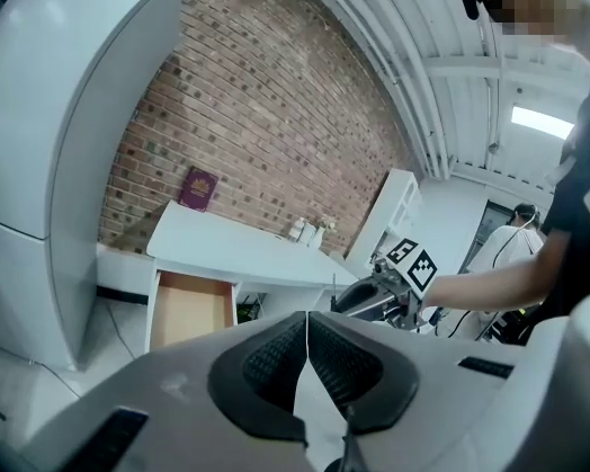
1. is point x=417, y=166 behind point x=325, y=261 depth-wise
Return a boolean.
True
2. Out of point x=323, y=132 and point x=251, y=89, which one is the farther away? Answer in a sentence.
My answer is point x=323, y=132.
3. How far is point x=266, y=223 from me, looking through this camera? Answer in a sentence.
The camera is 1.23 metres from point x=266, y=223.
